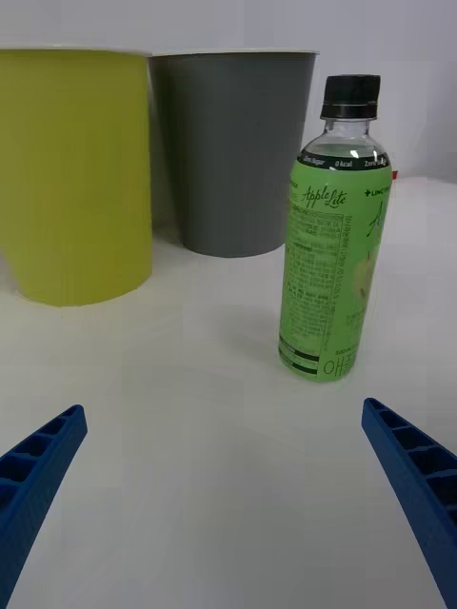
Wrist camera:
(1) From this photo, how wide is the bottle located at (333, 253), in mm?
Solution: About 61 mm
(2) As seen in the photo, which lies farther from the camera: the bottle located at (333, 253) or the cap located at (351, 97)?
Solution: The bottle
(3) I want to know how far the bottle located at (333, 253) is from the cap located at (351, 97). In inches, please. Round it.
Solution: About 3 in
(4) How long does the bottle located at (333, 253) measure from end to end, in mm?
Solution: About 201 mm
